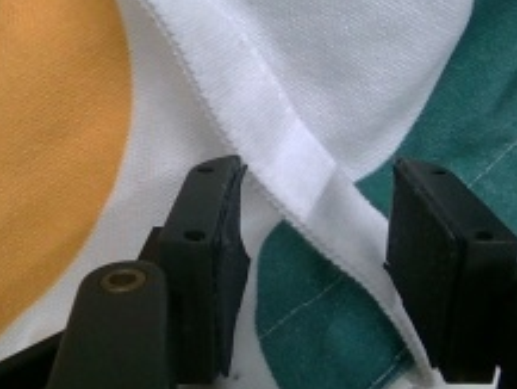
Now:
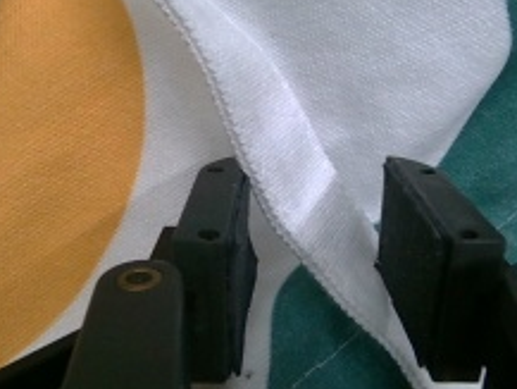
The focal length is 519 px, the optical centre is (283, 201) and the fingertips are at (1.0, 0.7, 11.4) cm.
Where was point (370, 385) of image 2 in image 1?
[354, 322]
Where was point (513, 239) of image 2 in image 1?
[492, 188]
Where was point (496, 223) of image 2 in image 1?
[474, 173]
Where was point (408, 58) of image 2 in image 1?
[377, 16]
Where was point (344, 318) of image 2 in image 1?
[328, 264]
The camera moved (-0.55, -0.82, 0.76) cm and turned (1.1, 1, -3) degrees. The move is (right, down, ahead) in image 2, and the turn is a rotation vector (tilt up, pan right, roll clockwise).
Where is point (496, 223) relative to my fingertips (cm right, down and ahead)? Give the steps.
In image 1: (474, 173)
Lens distortion: small
With the camera's turn undone = (474, 173) rotated by (-1.1, -1, 3) degrees = (465, 193)
Shift in x = 465 - 496 = -31 px
Pixels from centre = 465 - 283 = 182 px
Depth = (focal length · move right - pixels from centre · move ahead) / shift = (519 · (-0.55) - 182 · 0.76) / (-31) = (-285.45 - 138.32) / (-31) = -423.77 / (-31) = 13.7 cm
Right of the camera = (x - centre x) · depth / focal length = (496 - 283) · 13.7 / 519 = 5.6 cm
Down from the camera = (y - centre y) · depth / focal length = (223 - 201) · 13.7 / 519 = 0.6 cm
From the fingertips = (right, down, depth) - fingertips = (5.6, 0.6, 13.7) - (1.0, 0.7, 11.4) = (4.6, -0.1, 2.3) cm
Between the fingers? no
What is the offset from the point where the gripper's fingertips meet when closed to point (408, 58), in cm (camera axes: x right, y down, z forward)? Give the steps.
In image 1: (377, 16)
Lens distortion: small
With the camera's turn undone = (377, 16) rotated by (-1.1, -1, 3) degrees = (376, 33)
Shift in x = 376 - 408 = -32 px
Pixels from centre = 376 - 283 = 93 px
Depth = (focal length · move right - pixels from centre · move ahead) / shift = (519 · (-0.55) - 93 · 0.76) / (-32) = (-285.45 - 70.68) / (-32) = -356.13 / (-32) = 11.1 cm
Right of the camera = (x - centre x) · depth / focal length = (408 - 283) · 11.1 / 519 = 2.7 cm
Down from the camera = (y - centre y) · depth / focal length = (58 - 201) · 11.1 / 519 = -3.1 cm
From the fingertips = (right, down, depth) - fingertips = (2.7, -3.1, 11.1) - (1.0, 0.7, 11.4) = (1.7, -3.8, -0.3) cm
Between the fingers? no
